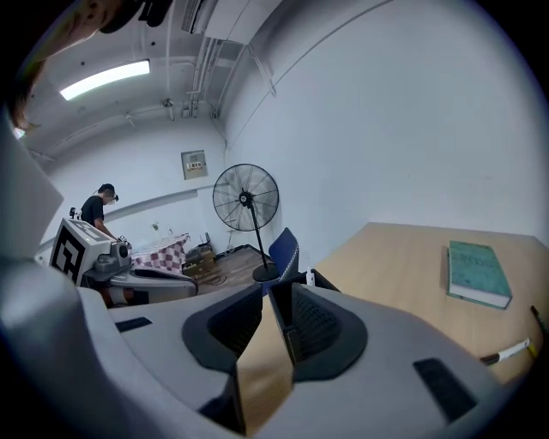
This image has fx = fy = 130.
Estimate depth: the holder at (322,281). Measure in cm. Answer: 18.2 centimetres
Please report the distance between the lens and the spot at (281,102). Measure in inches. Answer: 36.9 inches
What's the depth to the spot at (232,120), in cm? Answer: 181.9 centimetres
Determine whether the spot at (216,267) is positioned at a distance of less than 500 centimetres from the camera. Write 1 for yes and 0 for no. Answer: 1
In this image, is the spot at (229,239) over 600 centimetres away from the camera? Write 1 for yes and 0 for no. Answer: 0
